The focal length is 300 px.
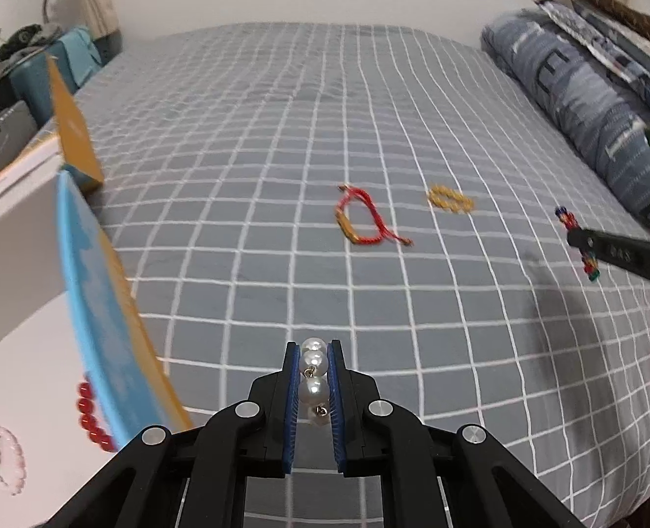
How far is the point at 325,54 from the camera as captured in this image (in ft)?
2.295

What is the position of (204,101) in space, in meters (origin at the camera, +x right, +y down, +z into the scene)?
(-0.240, -0.336, 0.518)

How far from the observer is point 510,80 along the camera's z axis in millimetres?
734

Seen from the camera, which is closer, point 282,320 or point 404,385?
point 404,385

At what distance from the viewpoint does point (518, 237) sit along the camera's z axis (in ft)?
1.033

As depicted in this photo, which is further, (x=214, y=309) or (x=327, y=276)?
(x=327, y=276)

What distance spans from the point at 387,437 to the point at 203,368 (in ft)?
0.603

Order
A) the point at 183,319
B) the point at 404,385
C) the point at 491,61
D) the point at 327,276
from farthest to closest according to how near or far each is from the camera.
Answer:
the point at 491,61 > the point at 327,276 > the point at 183,319 > the point at 404,385

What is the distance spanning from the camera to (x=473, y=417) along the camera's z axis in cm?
19.2

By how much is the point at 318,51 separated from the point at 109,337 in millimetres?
877

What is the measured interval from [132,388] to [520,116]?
0.912m

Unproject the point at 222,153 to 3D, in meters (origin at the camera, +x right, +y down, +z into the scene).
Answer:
(-0.140, -0.154, 0.383)

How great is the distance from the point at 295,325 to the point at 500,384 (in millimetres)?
180

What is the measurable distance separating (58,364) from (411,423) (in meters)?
0.297

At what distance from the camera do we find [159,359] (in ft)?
0.684

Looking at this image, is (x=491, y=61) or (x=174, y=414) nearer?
(x=174, y=414)

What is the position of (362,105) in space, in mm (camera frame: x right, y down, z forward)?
(73, -302, 516)

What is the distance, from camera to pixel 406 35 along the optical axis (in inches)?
31.13

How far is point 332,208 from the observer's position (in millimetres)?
320

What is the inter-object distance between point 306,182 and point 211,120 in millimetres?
260

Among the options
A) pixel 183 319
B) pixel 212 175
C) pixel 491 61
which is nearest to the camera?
pixel 183 319

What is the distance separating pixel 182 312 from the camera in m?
0.233

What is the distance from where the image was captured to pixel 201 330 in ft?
0.739
